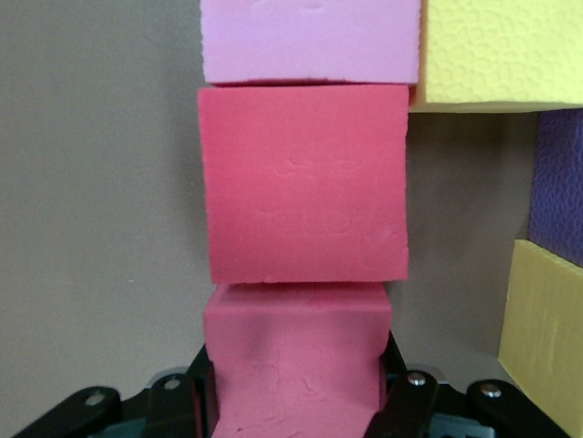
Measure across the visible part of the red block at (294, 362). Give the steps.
Actual size ≈ 5.4 cm
Edges: (213, 362), (380, 362)
Size in pixels = 380 - 213 = 167 px
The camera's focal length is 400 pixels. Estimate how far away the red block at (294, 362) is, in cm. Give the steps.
Distance from the camera = focal length * actual size / size in pixels = 400 * 5.4 / 167 = 12.9 cm
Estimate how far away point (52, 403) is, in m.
0.194
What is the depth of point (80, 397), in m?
0.103
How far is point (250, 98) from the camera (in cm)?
11.1
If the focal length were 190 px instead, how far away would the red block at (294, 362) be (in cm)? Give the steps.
Distance from the camera = focal length * actual size / size in pixels = 190 * 5.4 / 167 = 6.1 cm
